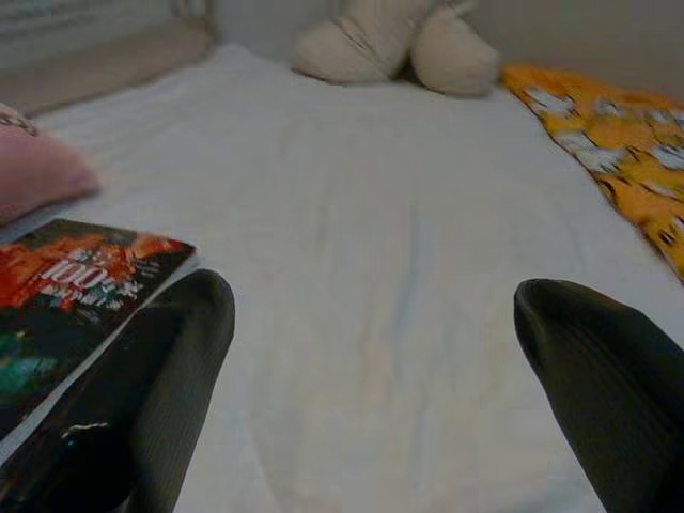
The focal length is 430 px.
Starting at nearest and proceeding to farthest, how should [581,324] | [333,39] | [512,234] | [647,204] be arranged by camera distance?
1. [581,324]
2. [512,234]
3. [647,204]
4. [333,39]

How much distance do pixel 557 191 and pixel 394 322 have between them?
37.1 centimetres

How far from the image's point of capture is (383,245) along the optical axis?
429 mm

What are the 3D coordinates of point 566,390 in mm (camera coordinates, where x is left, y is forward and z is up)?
(-42, 82, -25)

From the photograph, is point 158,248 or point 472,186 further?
point 472,186

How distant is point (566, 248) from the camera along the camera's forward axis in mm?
464

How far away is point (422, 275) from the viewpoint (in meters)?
0.396

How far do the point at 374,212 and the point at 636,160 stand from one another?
47.3 centimetres

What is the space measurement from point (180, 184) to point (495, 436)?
0.393 meters

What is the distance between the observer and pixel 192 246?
37.3cm

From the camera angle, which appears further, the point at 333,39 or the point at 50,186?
the point at 333,39

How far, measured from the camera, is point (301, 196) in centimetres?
49.3

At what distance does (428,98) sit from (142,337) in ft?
2.909

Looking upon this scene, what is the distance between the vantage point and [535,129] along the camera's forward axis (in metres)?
0.792

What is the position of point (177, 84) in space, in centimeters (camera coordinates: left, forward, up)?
(29.7, 78.5, 30.9)

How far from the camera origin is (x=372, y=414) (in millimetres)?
268

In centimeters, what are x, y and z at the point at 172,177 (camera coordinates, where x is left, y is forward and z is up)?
(19.0, 48.8, 8.7)

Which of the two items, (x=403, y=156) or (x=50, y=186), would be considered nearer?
(x=50, y=186)

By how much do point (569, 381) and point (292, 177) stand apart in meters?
0.472

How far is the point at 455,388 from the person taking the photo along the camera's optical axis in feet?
0.952

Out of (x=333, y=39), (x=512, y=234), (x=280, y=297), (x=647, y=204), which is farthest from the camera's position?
(x=333, y=39)

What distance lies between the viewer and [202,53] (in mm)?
939

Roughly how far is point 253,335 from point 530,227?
13.55 inches
